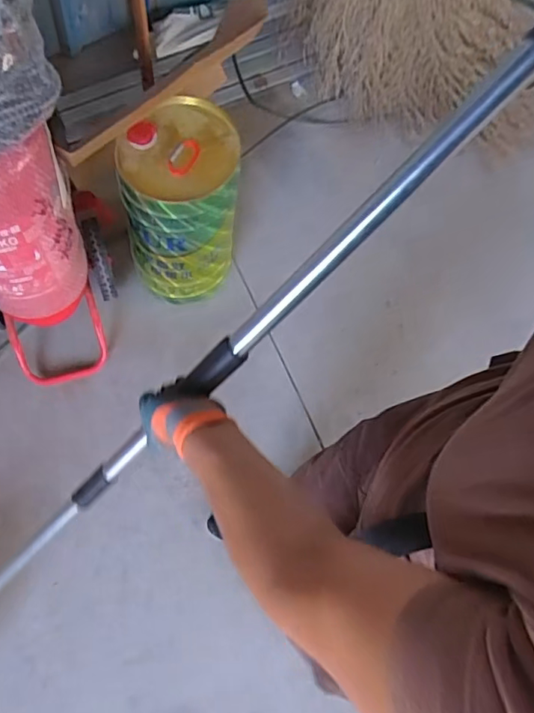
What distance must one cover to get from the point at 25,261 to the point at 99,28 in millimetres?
963

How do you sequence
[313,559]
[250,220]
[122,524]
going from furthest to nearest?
1. [250,220]
2. [122,524]
3. [313,559]

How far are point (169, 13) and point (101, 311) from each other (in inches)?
37.08

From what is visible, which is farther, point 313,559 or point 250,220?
point 250,220

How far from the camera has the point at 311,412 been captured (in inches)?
56.78

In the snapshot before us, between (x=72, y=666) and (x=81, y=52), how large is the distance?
176.7cm

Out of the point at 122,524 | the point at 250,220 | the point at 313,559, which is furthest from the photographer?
the point at 250,220

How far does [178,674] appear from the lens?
3.839 ft

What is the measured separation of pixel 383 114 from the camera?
5.794 ft

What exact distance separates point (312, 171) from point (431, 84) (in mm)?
440

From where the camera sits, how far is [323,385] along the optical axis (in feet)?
4.857

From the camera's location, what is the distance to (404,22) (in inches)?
67.98

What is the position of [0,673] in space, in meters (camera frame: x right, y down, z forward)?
(-0.660, 0.787, 1.089)

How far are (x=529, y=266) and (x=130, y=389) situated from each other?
46.98 inches

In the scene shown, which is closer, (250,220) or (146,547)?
(146,547)

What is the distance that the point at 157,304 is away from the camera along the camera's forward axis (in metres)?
1.472

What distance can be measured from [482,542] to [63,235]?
1038 millimetres

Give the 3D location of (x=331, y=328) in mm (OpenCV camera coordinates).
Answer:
(150, -54, 1531)

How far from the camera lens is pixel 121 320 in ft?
4.665

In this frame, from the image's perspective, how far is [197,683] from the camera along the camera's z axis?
1.175 m

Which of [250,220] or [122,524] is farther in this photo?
[250,220]

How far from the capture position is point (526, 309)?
1.717 metres

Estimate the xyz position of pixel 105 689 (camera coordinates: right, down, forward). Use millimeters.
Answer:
(-395, 814, 1113)
